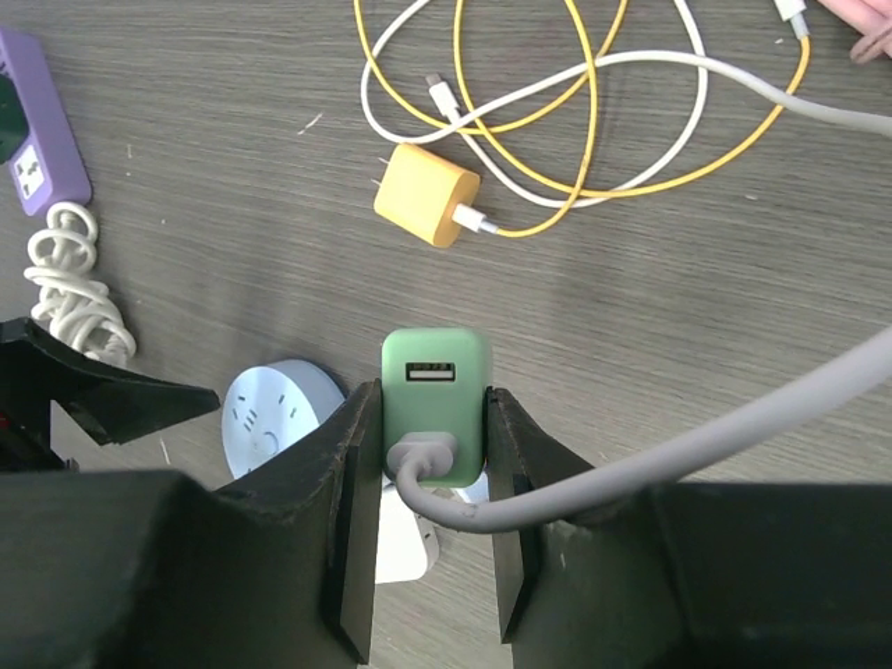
(1) Distance, the yellow plug @ (425, 194) to the green charger @ (435, 368) in inches? Number only.
Solution: 6.8
(2) What's the grasp width for the yellow plug @ (425, 194) in inches? Number only.
Solution: 1.6
(3) Which is farther away in this picture, the green charger @ (435, 368) or the yellow plug @ (425, 194)?
Solution: yellow plug
(4) How long is the yellow plug @ (425, 194) in reality in inches? Number only.
Solution: 2.4
